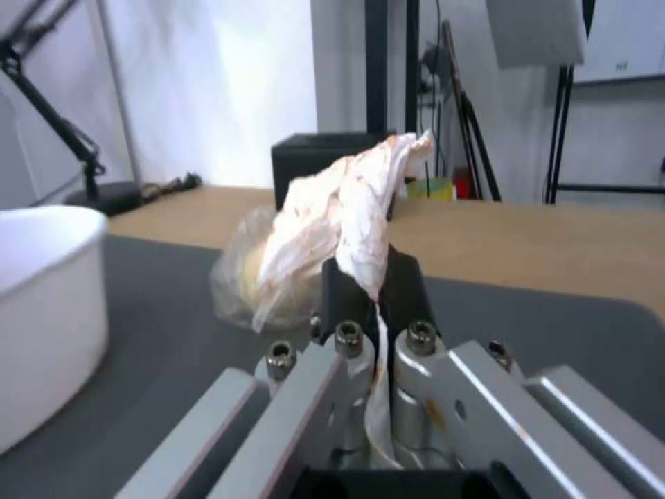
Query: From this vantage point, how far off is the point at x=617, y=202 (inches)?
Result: around 92.5 in
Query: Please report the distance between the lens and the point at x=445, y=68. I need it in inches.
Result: around 92.8 in
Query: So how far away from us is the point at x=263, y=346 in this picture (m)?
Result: around 0.310 m
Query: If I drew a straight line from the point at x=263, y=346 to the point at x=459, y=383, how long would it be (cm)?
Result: around 25.4 cm
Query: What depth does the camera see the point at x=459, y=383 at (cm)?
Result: around 7.8 cm
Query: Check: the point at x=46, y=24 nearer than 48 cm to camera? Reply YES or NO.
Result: NO
